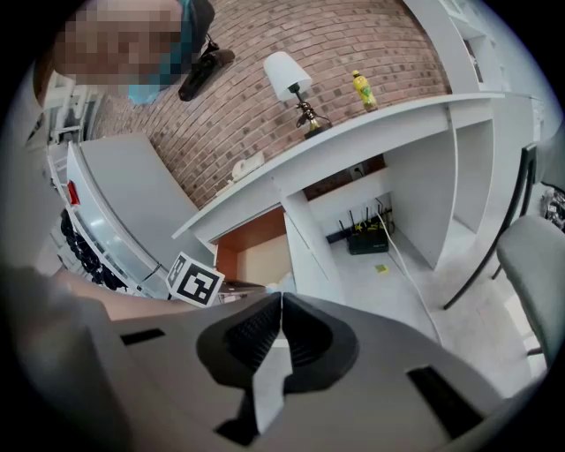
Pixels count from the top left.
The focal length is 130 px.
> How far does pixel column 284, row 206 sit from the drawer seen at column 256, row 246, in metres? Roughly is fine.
0.23
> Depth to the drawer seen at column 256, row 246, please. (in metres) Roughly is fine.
0.48
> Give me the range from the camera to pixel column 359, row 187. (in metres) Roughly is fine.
0.66
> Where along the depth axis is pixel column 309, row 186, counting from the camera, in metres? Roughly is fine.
0.81
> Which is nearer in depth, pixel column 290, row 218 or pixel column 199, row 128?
pixel column 290, row 218
